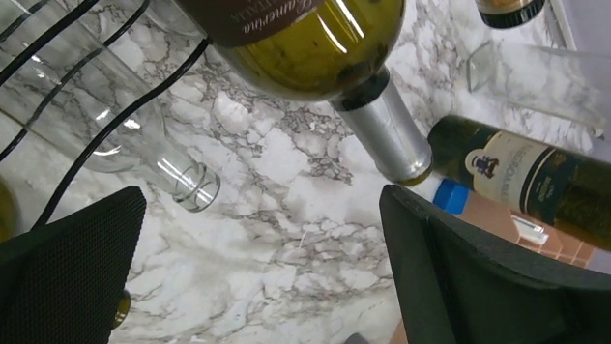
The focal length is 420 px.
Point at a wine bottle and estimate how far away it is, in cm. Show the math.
Location: (600, 201)
Endpoints: (548, 223), (571, 152)
Size in pixels = √((571 - 548)² + (223 - 152)²) = 75 px
Physical size ≈ 6.7 cm
Distance = focal length × physical size / size in pixels = 420 × 6.7 / 75 = 37.5 cm
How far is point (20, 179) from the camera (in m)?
0.256
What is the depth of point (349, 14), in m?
0.128
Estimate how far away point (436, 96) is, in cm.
46.3
